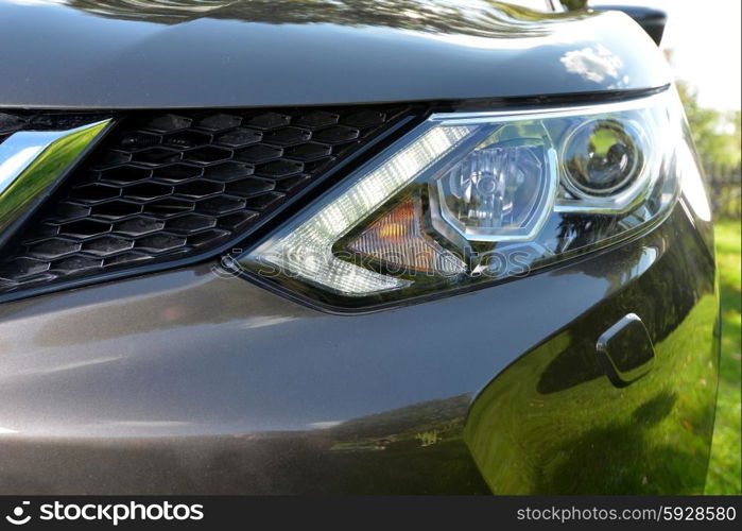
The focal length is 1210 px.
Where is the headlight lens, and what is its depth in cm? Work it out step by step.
Position in the image: (480, 201)
Opposite edges: (251, 271), (671, 143)
Span in the image = √((671 - 251)² + (271 - 143)²) = 439 px
True span ≈ 53.0 cm
Depth = focal length × true span / span in the image = 1210 × 53.0 / 439 = 146.1 cm
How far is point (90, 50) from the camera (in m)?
1.456
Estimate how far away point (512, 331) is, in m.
1.384
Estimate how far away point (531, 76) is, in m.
1.471
